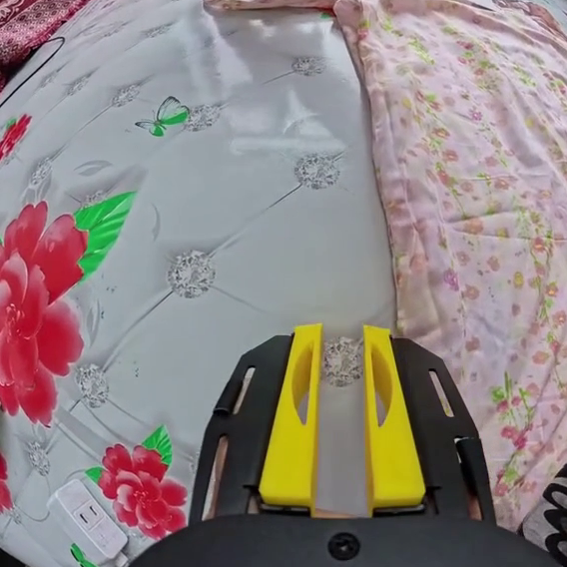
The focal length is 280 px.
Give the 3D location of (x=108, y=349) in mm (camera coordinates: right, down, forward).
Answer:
(-128, 41, 181)

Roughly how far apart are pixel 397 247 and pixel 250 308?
0.103m

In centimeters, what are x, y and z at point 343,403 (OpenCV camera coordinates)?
(3.6, 7.5, 16.1)

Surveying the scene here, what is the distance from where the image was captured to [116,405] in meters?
0.172

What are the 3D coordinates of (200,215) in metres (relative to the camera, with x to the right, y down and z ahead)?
(-0.059, -0.048, 0.196)

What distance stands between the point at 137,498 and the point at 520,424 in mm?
296

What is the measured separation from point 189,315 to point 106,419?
0.332 feet

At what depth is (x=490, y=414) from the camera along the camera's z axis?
0.145 m

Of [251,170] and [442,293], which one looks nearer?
[442,293]

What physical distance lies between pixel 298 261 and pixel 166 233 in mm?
97

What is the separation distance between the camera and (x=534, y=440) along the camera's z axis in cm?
13.3

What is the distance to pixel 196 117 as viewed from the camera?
0.719 ft

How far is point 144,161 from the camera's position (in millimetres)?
213

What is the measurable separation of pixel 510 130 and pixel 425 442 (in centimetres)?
29.9

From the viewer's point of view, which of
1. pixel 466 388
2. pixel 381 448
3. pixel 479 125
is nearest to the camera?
pixel 381 448

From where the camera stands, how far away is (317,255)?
0.183 metres

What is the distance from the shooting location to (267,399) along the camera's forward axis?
8.3 centimetres

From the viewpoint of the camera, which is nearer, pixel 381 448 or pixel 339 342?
pixel 381 448

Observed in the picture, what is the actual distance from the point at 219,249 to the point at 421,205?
0.141 m

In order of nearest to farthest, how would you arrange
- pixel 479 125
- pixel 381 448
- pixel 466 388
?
pixel 381 448 < pixel 466 388 < pixel 479 125

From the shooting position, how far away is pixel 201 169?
20.5cm

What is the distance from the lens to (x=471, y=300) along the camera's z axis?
16.4 centimetres

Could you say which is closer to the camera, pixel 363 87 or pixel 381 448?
pixel 381 448
